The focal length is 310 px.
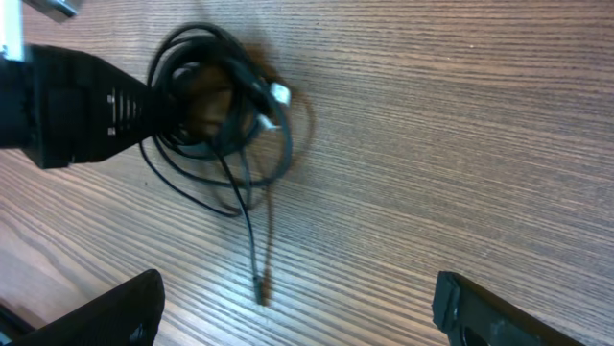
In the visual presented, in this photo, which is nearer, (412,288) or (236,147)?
(412,288)

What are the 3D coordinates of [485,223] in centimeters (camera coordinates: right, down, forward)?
(10.5, 3.0, 17.8)

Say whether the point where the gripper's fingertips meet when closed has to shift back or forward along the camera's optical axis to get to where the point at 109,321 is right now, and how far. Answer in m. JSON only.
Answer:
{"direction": "back", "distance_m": 0.026}

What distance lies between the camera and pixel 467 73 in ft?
0.584

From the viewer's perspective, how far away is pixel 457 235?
7.28 inches

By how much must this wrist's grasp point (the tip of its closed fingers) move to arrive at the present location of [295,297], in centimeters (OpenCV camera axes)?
(-0.6, 5.9, 13.9)

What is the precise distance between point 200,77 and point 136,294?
21.4 centimetres

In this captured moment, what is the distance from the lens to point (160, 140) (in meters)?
0.279

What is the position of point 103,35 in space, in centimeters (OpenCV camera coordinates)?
(-20.3, -13.9, 31.2)

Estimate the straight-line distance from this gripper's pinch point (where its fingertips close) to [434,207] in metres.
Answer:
0.125

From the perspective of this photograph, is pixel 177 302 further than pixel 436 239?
Yes

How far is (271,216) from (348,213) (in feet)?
0.200

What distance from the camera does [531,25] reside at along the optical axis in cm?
16.4

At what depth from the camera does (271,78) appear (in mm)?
233

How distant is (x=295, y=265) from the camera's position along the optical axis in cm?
23.2

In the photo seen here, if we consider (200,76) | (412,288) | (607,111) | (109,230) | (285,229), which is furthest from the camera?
(109,230)

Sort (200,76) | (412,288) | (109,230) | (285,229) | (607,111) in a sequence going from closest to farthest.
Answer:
(607,111) < (412,288) < (285,229) < (200,76) < (109,230)

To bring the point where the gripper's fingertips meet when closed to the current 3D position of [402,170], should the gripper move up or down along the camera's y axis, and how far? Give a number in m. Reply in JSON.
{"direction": "up", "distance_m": 0.036}

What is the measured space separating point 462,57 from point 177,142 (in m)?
0.219

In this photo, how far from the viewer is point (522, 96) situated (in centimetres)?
16.8

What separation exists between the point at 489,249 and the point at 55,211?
0.444 meters

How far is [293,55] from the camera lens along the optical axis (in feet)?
0.735

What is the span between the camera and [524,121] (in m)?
0.168

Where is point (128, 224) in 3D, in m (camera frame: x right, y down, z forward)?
(-0.177, 0.052, 0.311)

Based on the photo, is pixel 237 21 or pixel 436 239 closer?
pixel 436 239

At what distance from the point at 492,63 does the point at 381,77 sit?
6.2cm

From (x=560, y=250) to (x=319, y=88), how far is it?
0.554ft
